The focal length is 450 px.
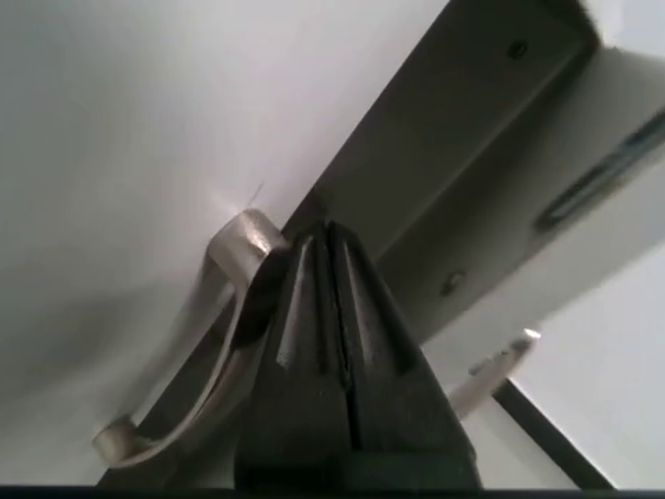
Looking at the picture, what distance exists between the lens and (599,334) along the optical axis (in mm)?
1231

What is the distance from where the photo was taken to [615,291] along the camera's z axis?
1.17m

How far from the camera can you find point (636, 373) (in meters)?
1.18

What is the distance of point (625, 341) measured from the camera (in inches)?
47.35

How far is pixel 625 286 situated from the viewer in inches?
45.49

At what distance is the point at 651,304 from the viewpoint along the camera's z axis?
115.7 cm

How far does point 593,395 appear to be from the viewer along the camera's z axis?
123.7cm

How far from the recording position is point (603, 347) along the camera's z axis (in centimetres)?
123.4
